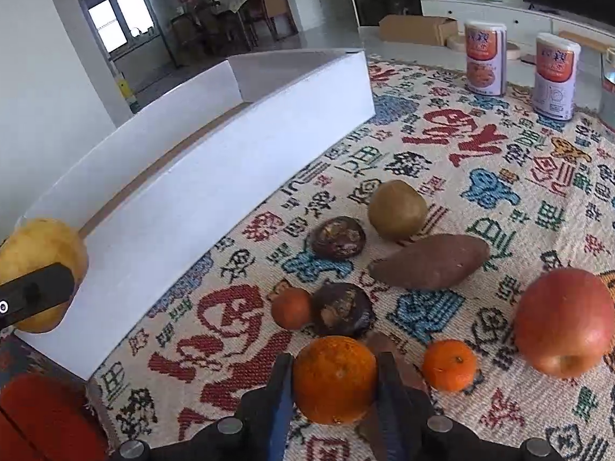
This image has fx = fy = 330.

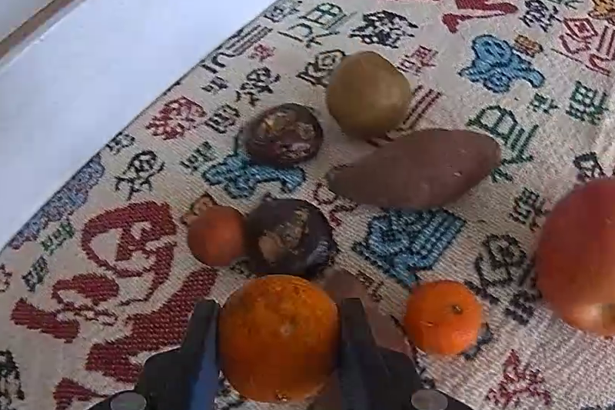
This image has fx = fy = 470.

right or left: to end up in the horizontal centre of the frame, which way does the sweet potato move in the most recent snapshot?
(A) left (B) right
A
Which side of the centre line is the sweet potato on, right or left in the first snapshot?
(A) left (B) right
B
